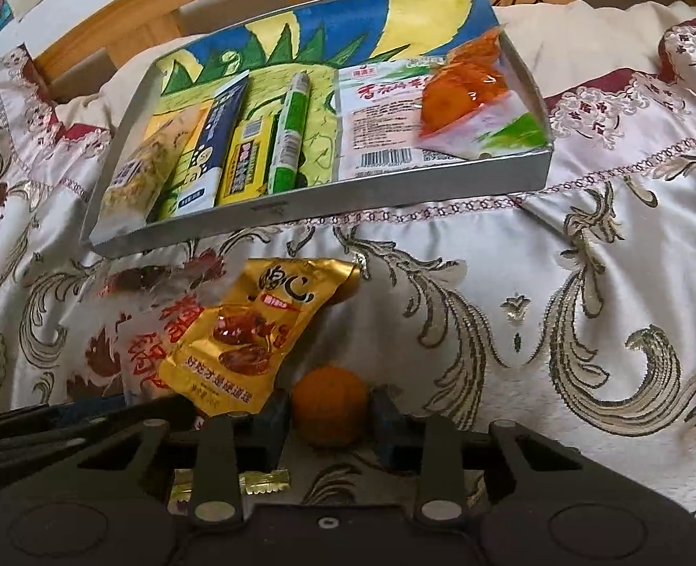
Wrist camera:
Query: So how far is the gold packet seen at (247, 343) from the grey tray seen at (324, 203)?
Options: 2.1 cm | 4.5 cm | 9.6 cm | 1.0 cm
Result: 9.6 cm
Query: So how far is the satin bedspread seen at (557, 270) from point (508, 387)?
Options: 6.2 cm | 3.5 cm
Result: 6.2 cm
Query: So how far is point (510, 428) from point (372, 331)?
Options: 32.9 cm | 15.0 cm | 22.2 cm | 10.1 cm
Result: 10.1 cm
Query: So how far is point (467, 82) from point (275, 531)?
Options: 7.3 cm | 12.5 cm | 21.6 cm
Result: 21.6 cm
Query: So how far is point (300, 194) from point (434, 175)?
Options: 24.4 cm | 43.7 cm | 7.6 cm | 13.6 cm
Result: 7.6 cm
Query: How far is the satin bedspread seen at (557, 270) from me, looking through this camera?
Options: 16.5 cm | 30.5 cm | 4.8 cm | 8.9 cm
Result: 16.5 cm
